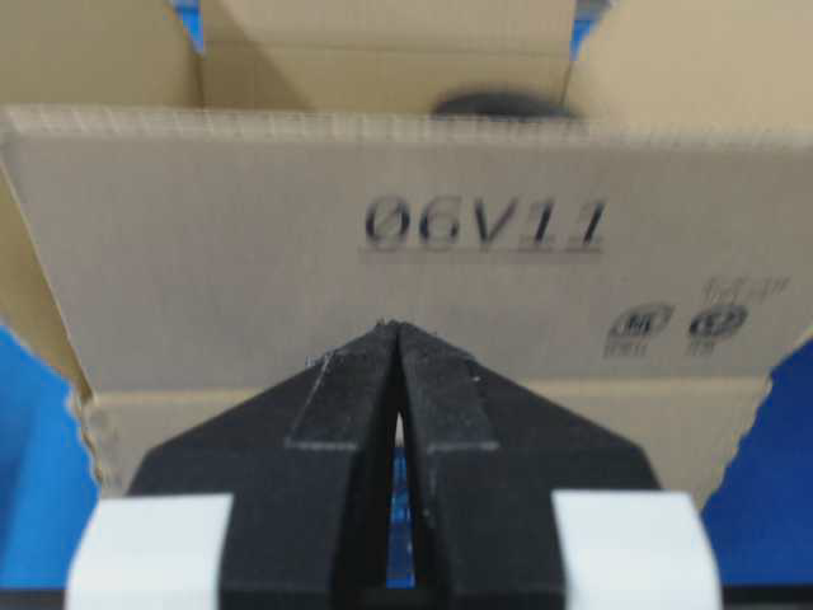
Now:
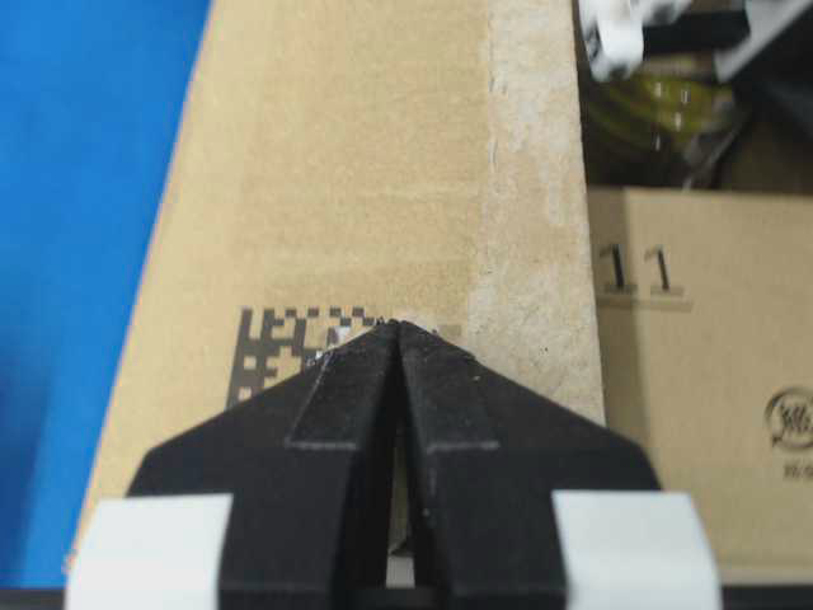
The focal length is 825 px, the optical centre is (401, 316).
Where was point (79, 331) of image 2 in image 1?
[65, 405]
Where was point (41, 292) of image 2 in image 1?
[35, 382]
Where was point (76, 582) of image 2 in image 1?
on the gripper
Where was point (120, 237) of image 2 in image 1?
hidden
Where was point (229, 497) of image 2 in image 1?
on the gripper
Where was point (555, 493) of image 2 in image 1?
on the gripper
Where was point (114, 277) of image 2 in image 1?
hidden
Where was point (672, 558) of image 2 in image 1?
on the gripper
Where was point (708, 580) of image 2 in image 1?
on the gripper
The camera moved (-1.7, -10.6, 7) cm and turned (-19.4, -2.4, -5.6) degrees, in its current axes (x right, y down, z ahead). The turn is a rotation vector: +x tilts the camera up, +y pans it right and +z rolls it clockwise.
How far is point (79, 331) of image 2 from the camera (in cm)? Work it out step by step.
Same point in image 1: (65, 405)
Lens distortion: small
Corrected for the turn = (65, 405) rotated by (19.4, 2.4, 5.6) degrees = (103, 91)
Parallax in y = 91 − 331 = -240 px
Pixels from centre = 91 − 316 = -225 px
Depth = (focal length × move down − pixels from centre × move ahead) ÷ parallax = (825 × (-10.6) − (-225) × 7) ÷ (-240) = (-8745 − (-1575)) ÷ (-240) = -7170 ÷ (-240) = 29.9 cm
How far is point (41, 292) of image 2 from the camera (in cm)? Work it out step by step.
Same point in image 1: (35, 382)
Lens distortion: small
Corrected for the turn = (35, 382) rotated by (19.4, 2.4, 5.6) degrees = (72, 63)
Parallax in y = 63 − 292 = -229 px
Pixels from centre = 63 − 316 = -253 px
Depth = (focal length × move down − pixels from centre × move ahead) ÷ parallax = (825 × (-10.6) − (-253) × 7) ÷ (-229) = (-8745 − (-1771)) ÷ (-229) = -6974 ÷ (-229) = 30.5 cm
